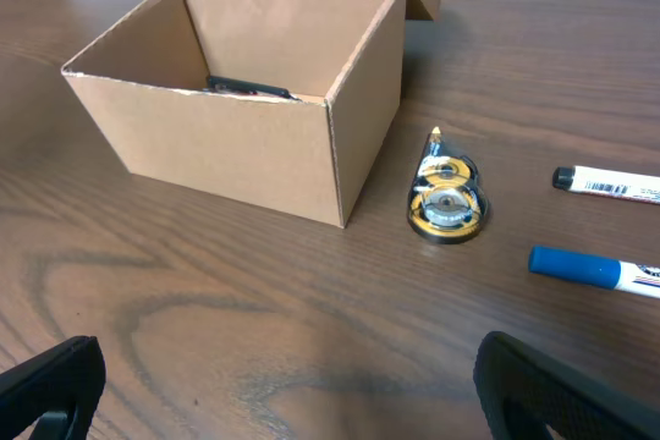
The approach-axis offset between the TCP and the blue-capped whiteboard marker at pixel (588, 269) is 10.3 cm.
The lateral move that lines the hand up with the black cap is 17.1 cm right.
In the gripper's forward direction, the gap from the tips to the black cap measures 16.1 cm.
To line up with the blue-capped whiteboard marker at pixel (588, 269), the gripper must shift right.
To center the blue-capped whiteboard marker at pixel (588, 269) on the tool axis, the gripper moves 15.6 cm right and 3.7 cm down.
